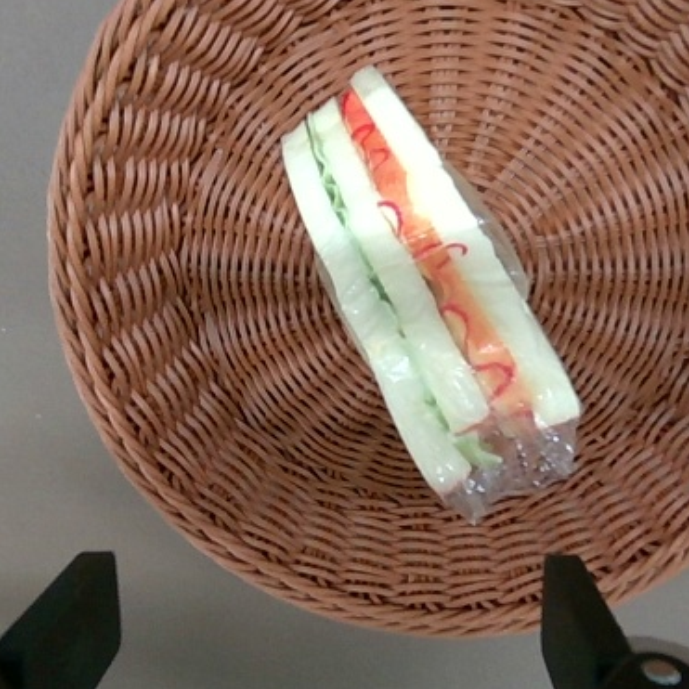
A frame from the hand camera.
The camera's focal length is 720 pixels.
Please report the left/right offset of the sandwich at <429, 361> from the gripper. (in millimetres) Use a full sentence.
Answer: Centering the tool tip on the sandwich at <429, 361> calls for a sideways translation of 23 millimetres right.
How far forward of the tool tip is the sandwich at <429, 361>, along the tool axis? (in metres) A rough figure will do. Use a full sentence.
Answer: Along the tool axis, the sandwich at <429, 361> sits beyond the tool tip by 0.04 metres.
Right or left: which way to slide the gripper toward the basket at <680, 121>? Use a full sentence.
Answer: Relative to my fingers, the basket at <680, 121> is on my right.
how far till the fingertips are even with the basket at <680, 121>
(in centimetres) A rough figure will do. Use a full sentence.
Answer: Depth-wise, along the approach, the basket at <680, 121> lies in front of the fingers by 13 centimetres.
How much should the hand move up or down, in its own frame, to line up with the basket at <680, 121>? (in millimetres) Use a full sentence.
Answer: The up/down move of the end effector in its own frame that lines it up with the basket at <680, 121> is 114 millimetres up.
